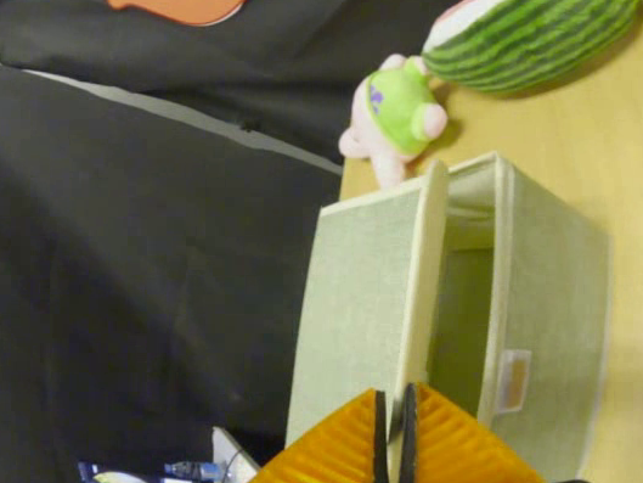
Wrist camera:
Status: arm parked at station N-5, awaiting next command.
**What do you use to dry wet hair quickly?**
A hair dryer

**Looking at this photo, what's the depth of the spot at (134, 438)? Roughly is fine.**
82 cm

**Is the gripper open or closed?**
Closed, or nearly so

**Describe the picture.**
Orange gripper fingers are at the lid of a pale green box on a light wooden surface, with a pink and green plush toy and a watermelon-patterned object nearby and dark fabric to the side.

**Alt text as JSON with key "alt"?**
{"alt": "Orange gripper fingers at the lid of a pale green box, near a plush toy and a watermelon-patterned object"}

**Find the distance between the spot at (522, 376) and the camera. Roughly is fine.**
19 cm

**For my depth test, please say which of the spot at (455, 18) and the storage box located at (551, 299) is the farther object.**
The spot at (455, 18)

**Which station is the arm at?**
Station N-5

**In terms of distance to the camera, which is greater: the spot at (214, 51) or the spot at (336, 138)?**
The spot at (336, 138)

